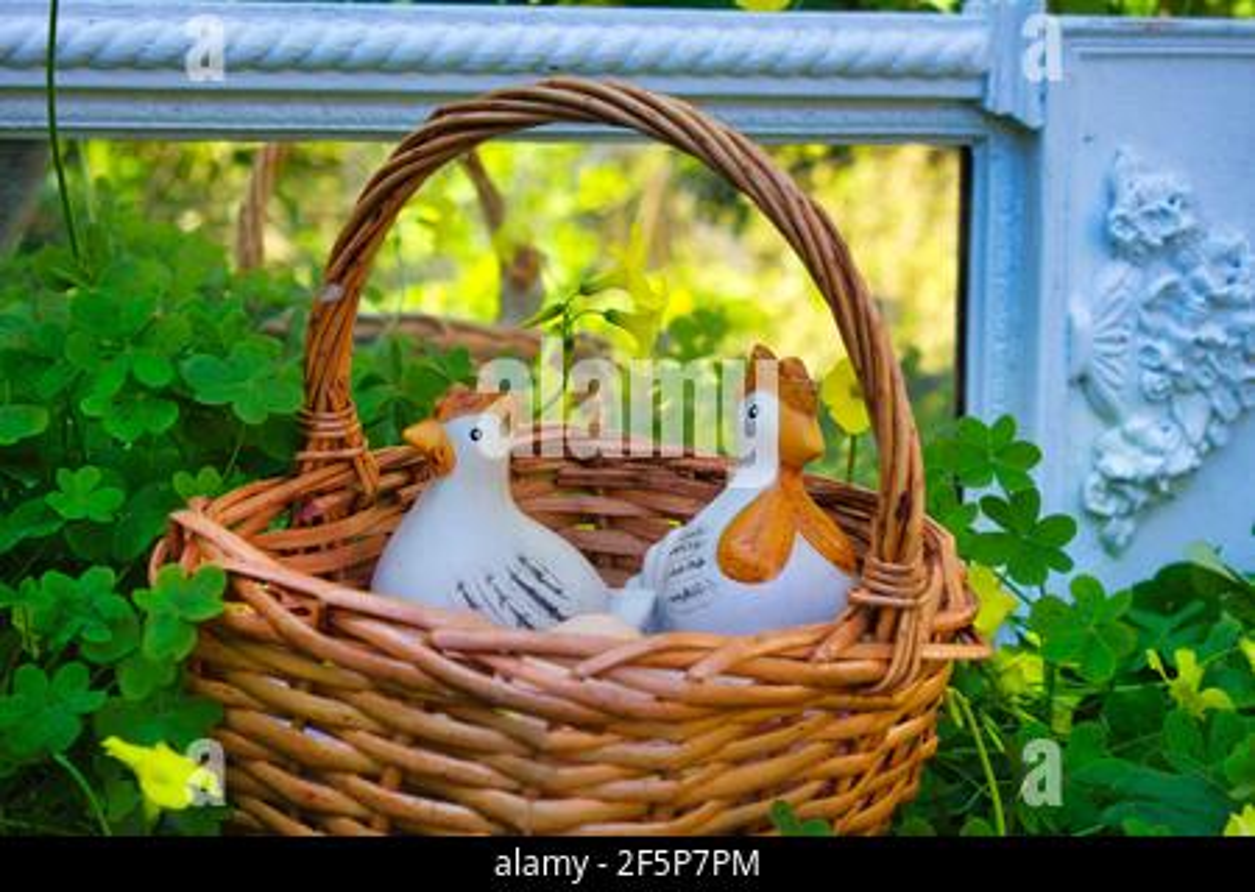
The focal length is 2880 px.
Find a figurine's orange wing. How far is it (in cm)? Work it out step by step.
Position in the image: (759, 539)
Endpoints: (737, 581), (782, 489)
Apparent span = √((782 − 737)² + (581 − 489)²) = 102 px
Physical span ≈ 3.3 cm
Depth = focal length × physical span ÷ apparent span = 2880 × 3.3 ÷ 102 = 93.2 cm
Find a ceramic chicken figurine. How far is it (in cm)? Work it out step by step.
Position in the image: (757, 525)
Endpoints: (726, 634), (804, 366)
Apparent span = √((804 − 726)² + (634 − 366)²) = 279 px
Physical span ≈ 9.1 cm
Depth = focal length × physical span ÷ apparent span = 2880 × 9.1 ÷ 279 = 93.9 cm
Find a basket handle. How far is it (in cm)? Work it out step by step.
Position in the image: (718, 157)
Endpoints: (361, 196), (902, 380)
Apparent span = √((902 − 361)² + (380 − 196)²) = 571 px
Physical span ≈ 17.4 cm
Depth = focal length × physical span ÷ apparent span = 2880 × 17.4 ÷ 571 = 87.8 cm
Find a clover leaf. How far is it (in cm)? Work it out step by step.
Position in the image: (160, 717)
Endpoints: (96, 720), (221, 717)
Apparent span = √((221 − 96)² + (720 − 717)²) = 125 px
Physical span ≈ 3.8 cm
Depth = focal length × physical span ÷ apparent span = 2880 × 3.8 ÷ 125 = 87.6 cm
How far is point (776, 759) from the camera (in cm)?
85.3
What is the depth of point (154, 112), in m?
1.19
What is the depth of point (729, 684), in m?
0.84
